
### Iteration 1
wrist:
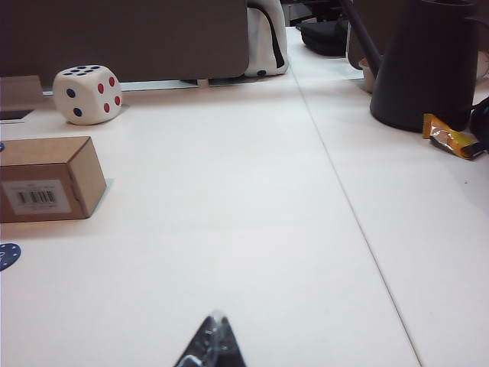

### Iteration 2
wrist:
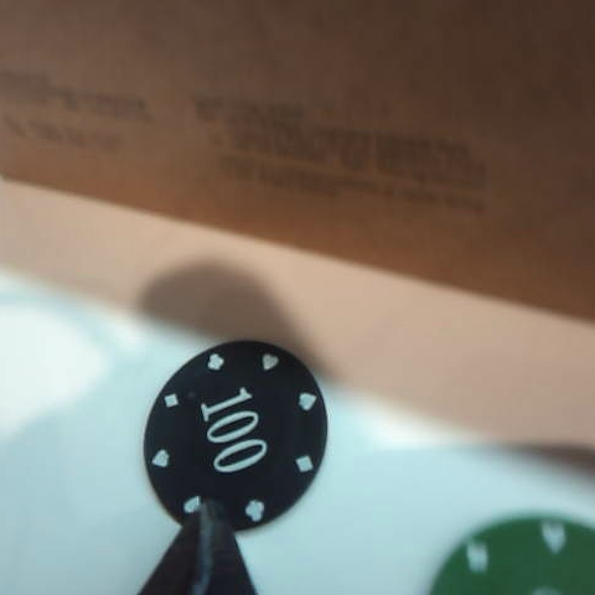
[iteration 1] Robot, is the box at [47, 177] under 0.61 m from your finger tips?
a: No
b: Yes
b

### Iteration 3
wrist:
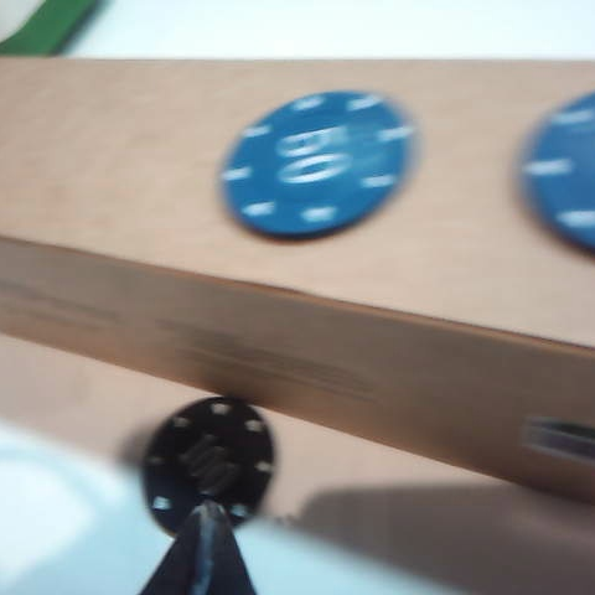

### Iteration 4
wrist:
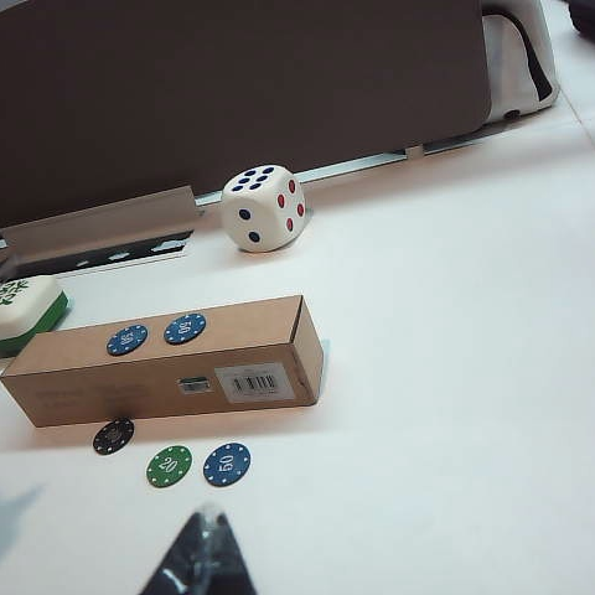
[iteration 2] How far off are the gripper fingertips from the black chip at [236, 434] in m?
0.019 m
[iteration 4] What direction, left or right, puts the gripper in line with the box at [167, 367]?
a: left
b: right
a
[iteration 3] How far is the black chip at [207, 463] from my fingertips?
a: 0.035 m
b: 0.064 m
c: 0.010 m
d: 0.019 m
b
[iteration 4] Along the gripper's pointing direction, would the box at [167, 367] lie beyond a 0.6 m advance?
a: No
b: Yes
a
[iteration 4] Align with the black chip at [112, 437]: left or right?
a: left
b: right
a
